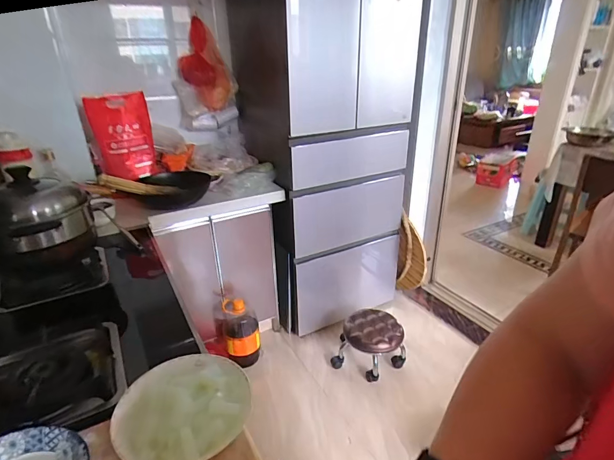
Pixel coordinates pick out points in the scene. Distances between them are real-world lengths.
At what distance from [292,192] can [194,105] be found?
2.488ft

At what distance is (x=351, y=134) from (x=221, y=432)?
1.29 m

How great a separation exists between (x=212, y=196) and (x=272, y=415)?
3.071ft

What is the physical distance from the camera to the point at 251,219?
5.447 feet

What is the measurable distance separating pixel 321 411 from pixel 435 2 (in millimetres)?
1758

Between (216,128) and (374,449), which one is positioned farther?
(216,128)

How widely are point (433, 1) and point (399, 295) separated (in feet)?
4.86

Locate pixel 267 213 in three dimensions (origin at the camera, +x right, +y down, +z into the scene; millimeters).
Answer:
(-181, -74, 1672)

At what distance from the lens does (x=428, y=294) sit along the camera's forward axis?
218.4cm

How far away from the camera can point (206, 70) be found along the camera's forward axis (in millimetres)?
1912

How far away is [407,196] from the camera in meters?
2.04

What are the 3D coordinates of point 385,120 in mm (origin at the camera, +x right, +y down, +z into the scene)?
(358, -498, 1680)

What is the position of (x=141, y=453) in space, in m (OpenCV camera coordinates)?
(-0.220, 0.297, 0.489)

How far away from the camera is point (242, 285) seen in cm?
181.2

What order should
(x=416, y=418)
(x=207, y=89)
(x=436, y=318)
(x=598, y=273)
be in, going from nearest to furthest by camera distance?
(x=598, y=273) → (x=416, y=418) → (x=207, y=89) → (x=436, y=318)

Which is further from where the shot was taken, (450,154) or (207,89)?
(450,154)

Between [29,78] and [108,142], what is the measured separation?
1.089 ft

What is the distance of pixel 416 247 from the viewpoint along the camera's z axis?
1972 mm

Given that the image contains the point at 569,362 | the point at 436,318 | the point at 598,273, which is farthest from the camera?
the point at 436,318

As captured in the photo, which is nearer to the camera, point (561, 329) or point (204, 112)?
point (561, 329)

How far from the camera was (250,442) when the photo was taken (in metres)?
0.55

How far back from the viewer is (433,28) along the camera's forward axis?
152.1 centimetres

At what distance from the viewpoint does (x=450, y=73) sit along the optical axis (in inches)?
65.74
